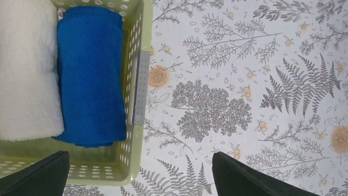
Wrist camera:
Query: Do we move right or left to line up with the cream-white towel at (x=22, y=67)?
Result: Left
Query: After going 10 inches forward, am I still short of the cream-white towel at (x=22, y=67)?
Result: No
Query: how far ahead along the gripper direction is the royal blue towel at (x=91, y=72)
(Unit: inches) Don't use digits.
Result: Five inches
